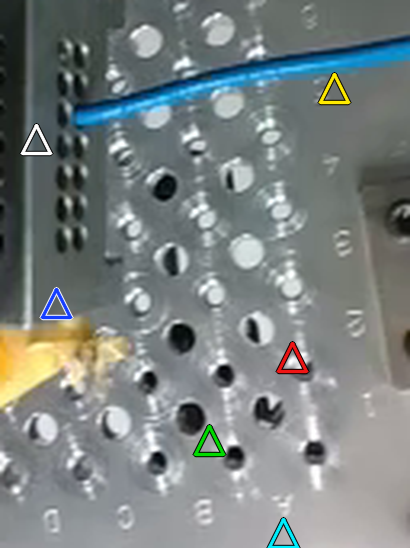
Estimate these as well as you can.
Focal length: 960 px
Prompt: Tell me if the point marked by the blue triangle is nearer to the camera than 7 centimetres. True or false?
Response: False

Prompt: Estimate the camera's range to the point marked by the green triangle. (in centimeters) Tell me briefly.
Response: Maybe 25.4 centimetres.

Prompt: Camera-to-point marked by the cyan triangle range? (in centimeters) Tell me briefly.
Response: It's 25.1 centimetres away.

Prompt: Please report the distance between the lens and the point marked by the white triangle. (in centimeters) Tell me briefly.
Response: 10.8 centimetres.

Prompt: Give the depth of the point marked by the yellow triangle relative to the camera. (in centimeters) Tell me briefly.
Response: The depth is 25.0 centimetres.

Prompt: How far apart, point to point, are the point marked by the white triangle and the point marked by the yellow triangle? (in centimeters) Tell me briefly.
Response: Roughly 15.5 centimetres in a straight line.

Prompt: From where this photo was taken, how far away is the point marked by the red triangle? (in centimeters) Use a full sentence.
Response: The camera is 25.2 centimetres from the point marked by the red triangle.

